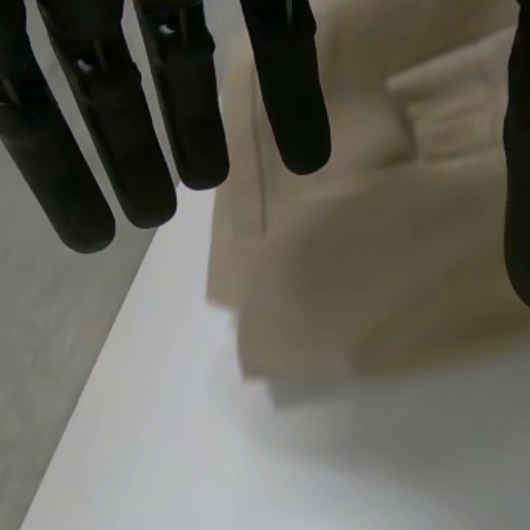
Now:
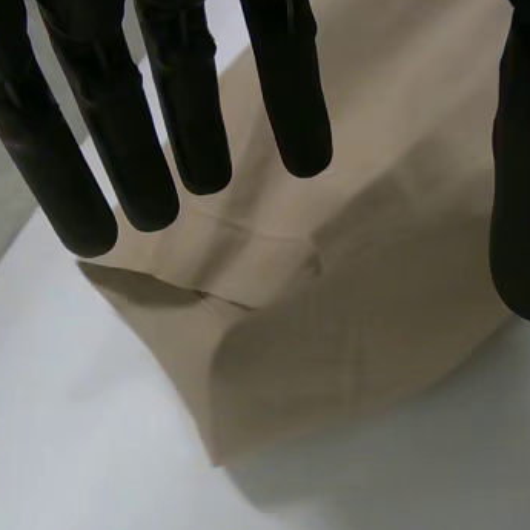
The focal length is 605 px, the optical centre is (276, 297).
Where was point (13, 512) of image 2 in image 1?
out of view
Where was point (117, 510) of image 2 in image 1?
out of view
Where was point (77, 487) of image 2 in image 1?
out of view
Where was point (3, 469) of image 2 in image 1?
out of view
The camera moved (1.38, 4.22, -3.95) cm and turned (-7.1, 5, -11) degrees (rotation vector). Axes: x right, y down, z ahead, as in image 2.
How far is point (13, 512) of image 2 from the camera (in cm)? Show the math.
Same point in image 1: out of view, so can't triangulate
Depth ≈ 28.4 cm
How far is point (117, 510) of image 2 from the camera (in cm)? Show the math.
Same point in image 1: out of view, so can't triangulate
Depth ≈ 23.3 cm
